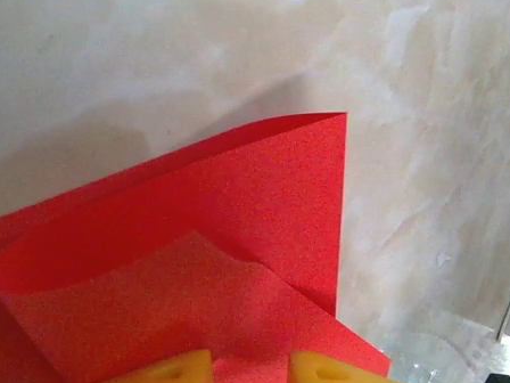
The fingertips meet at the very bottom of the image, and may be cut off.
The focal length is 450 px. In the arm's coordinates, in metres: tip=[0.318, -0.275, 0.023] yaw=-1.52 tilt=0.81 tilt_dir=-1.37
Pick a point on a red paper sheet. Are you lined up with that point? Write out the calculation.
Red paper sheet: at (260, 187)
Going straight down, the gripper lands at: (244, 368)
Offset right in the image ≈ 0.003 m
Offset up in the image ≈ 0.040 m
Image right, in the arm's axes = (cos(yaw), sin(yaw)) = (cos(-1.52), sin(-1.52)) = (0.051, -0.999)
Image up, in the arm's axes = (-sin(yaw), cos(yaw)) = (0.999, 0.051)
Move = offset right · image right + offset up · image up = 0.003 · (0.051, -0.999) + 0.040 · (0.999, 0.051) = (0.040, -0.001) m
Goal = tip + move = (0.318, -0.275) + (0.040, -0.001) = (0.358, -0.276) m
Distance to move = √(0.040² + (-0.001)²) = 0.040 m
Lined up (within 0.02 m)? 0.040 ≥ 0.02, so no
